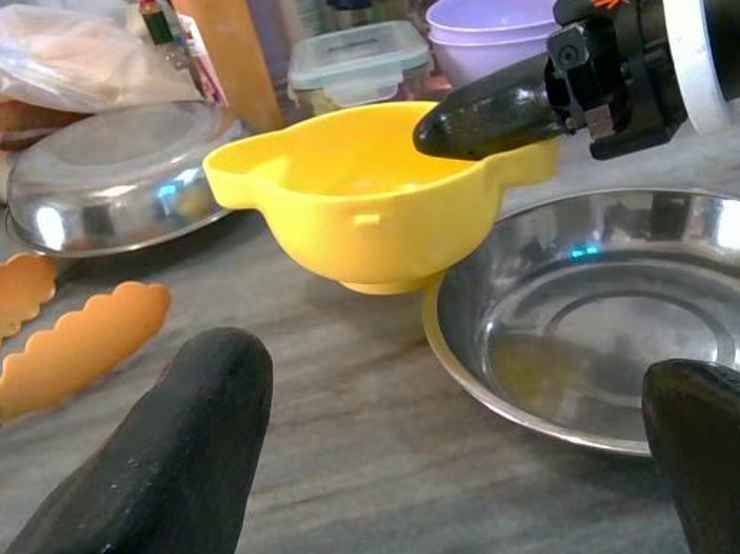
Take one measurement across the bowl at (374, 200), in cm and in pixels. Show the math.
True size ≈ 11.5 cm
Opposite edges: (272, 232), (556, 145)
Size in pixels = √((556 - 272)² + (232 - 145)²) = 297 px
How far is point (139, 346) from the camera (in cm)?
27.6
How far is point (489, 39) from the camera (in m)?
0.399
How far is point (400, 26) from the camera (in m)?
0.495
